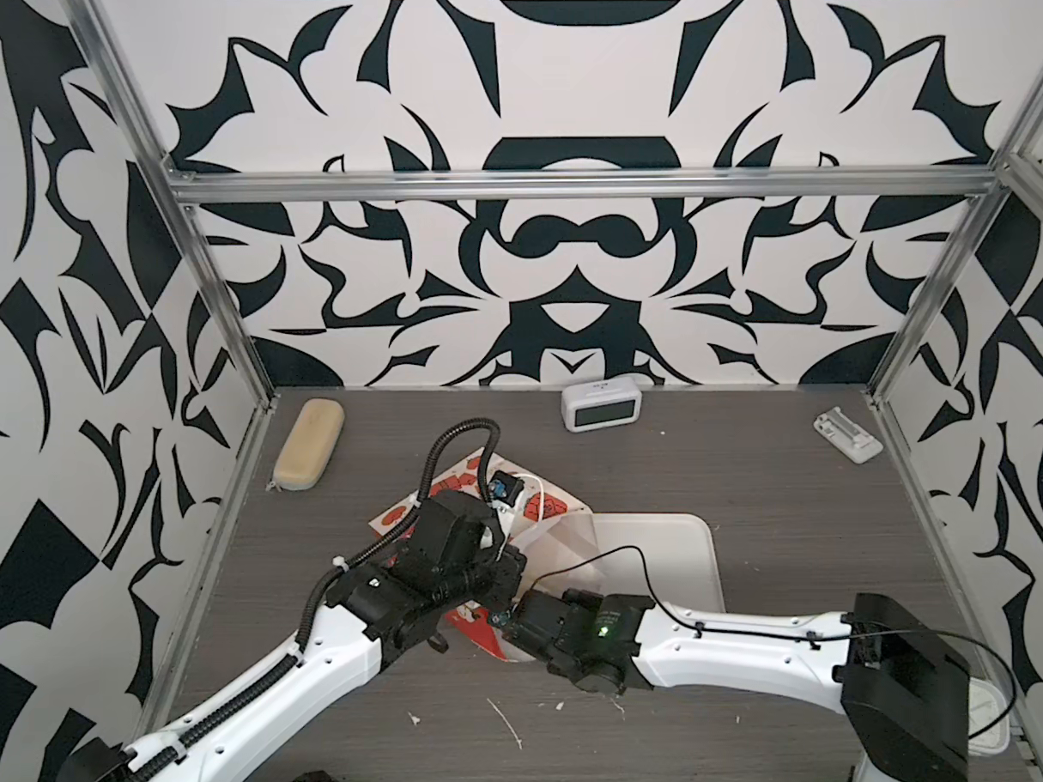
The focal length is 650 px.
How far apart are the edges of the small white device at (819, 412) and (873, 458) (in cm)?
12.0
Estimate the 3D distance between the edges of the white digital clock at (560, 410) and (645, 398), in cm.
15.2
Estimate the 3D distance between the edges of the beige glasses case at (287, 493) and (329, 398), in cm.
18.6
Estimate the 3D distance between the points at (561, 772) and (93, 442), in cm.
72.3
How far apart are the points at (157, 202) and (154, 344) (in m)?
0.21
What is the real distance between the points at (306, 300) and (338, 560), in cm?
67.6
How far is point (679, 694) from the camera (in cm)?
88.1
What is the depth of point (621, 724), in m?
0.85
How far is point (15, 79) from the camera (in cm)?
68.6
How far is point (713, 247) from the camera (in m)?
1.06
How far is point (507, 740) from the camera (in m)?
0.83
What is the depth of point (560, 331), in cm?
117.1
